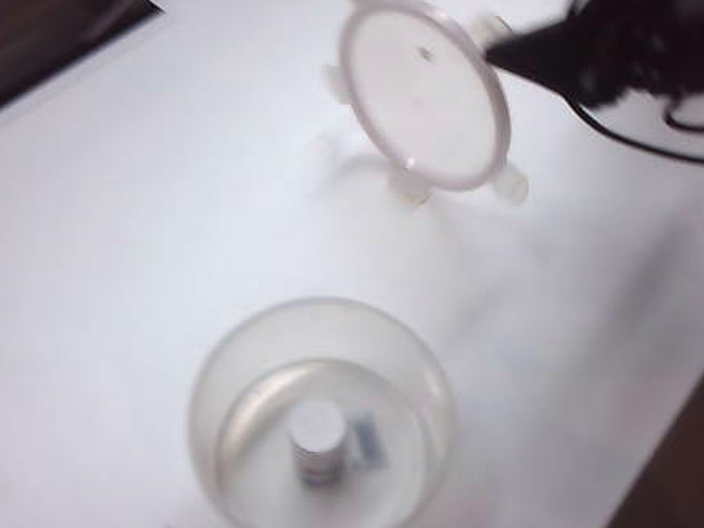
The range from the camera to the surface at (401, 227) is 57.6 cm.
The segment joining the surface at (295, 13) and the surface at (401, 227) has a length of 26.4 cm.
When the surface at (94, 2) and the surface at (275, 252) are compared by camera distance, the farther is the surface at (94, 2).
The depth at the surface at (325, 61) is 67.1 cm.
The surface at (67, 440) appears at a camera distance of 46.9 cm.
